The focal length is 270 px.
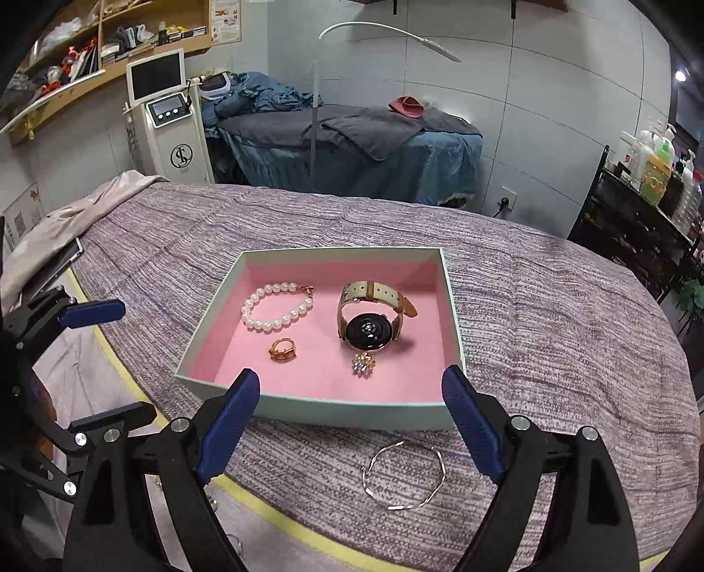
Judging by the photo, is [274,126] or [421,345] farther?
[274,126]

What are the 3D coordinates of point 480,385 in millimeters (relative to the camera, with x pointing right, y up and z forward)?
(100, -69, 184)

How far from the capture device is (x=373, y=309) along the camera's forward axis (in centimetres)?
25.4

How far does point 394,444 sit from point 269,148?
129.2cm

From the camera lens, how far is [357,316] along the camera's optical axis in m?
0.237

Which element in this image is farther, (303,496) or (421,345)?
(421,345)

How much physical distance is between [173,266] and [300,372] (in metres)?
0.258

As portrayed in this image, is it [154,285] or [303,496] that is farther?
[154,285]

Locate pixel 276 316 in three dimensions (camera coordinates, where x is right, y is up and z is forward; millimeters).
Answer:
(-74, -19, 259)

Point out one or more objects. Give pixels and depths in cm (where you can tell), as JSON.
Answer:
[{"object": "stand", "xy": [167, 119], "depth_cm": 90.7}, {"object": "tablet", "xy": [57, 264]}, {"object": "pale green box", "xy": [308, 407], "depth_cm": 15.1}, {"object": "sparkly brooch", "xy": [363, 364], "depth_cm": 20.8}, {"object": "gold ring", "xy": [283, 349]}, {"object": "pearl bracelet", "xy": [275, 307]}]

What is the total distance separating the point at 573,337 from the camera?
19.3cm

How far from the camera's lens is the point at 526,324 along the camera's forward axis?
0.214 meters

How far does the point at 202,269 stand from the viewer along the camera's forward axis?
0.321m

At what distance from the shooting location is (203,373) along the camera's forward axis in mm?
191

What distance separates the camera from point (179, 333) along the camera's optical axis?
0.821 feet

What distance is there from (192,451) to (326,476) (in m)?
0.121

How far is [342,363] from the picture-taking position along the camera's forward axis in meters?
0.217

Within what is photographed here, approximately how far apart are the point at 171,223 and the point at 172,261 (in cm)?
14.1
